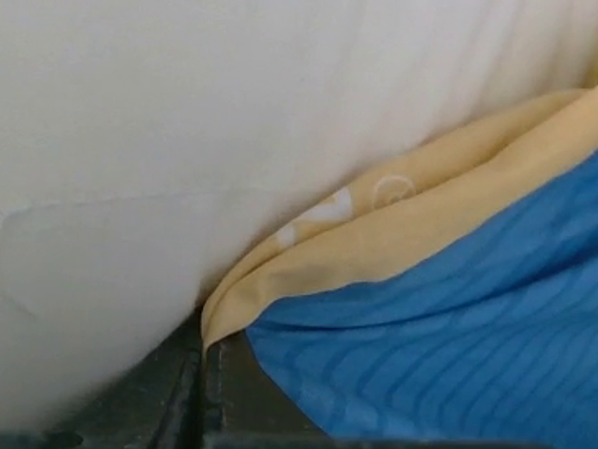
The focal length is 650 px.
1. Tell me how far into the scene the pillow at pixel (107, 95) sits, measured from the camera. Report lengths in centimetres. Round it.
10 cm, roughly.
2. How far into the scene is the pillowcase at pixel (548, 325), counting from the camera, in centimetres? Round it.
It's roughly 16 cm from the lens.
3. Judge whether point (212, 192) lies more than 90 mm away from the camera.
yes
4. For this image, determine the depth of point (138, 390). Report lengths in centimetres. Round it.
9 cm.
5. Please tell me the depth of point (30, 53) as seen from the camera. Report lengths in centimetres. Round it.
9 cm.
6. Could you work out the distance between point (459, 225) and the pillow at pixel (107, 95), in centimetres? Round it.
The distance is about 8 cm.
